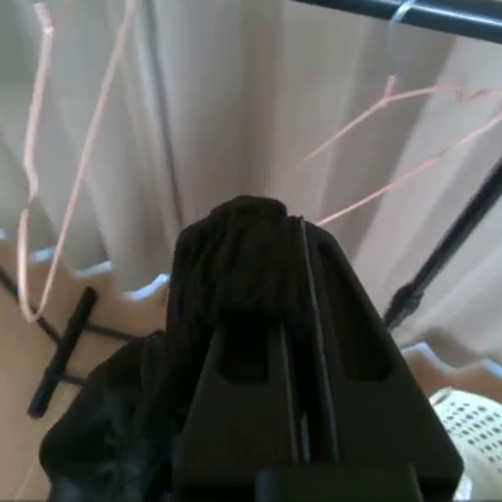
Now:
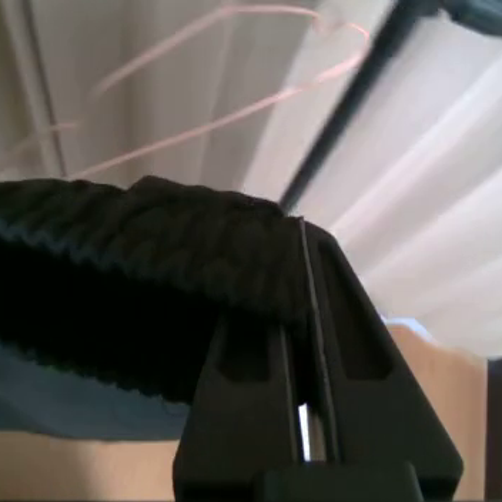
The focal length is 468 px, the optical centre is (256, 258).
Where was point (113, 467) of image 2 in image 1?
out of view
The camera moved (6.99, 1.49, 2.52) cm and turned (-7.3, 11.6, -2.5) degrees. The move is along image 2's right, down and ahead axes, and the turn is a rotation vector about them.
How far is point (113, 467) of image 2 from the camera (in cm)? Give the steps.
Same point in image 1: out of view, so can't triangulate
Depth ≈ 121.9 cm
